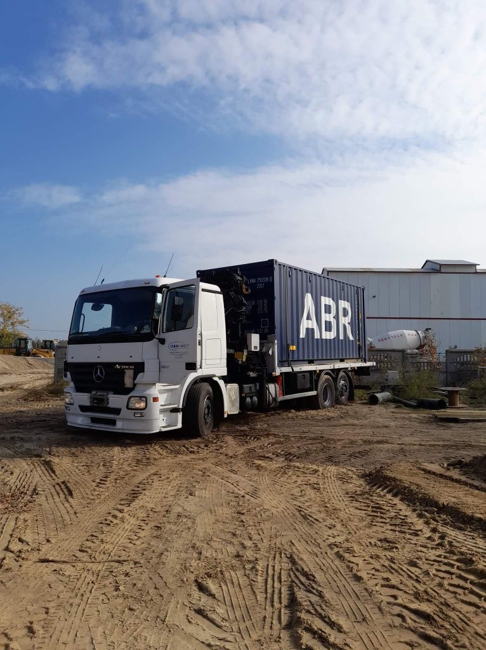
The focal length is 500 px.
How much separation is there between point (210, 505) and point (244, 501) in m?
0.37

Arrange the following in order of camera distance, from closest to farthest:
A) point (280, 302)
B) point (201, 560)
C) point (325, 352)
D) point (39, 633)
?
point (39, 633)
point (201, 560)
point (280, 302)
point (325, 352)

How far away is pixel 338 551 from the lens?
3.89 meters

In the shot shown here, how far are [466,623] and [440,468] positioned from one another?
3.96m

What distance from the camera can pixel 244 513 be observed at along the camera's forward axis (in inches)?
191

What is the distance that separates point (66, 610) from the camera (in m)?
3.07

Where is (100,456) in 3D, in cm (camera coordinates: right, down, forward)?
(-217, 200, 761)

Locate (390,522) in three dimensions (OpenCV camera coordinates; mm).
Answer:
(1333, 1786, 4523)

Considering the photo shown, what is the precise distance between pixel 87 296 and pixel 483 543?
7490 millimetres

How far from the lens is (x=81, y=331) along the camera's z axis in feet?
29.7

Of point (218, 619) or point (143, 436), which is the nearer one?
point (218, 619)

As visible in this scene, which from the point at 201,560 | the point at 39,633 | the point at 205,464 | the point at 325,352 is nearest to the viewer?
the point at 39,633

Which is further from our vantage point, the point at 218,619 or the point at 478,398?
the point at 478,398

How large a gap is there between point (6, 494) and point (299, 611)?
13.2ft

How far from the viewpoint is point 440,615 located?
9.66 feet

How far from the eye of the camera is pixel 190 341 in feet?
28.2

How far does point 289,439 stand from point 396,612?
6101 mm

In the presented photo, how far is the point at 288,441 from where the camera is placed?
890 centimetres

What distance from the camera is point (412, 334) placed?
1065 inches

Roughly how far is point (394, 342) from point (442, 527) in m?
23.4

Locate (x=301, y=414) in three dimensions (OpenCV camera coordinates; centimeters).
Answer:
(145, 221, 1238)

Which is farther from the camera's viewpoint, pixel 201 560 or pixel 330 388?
pixel 330 388

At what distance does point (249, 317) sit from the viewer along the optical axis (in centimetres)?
1128
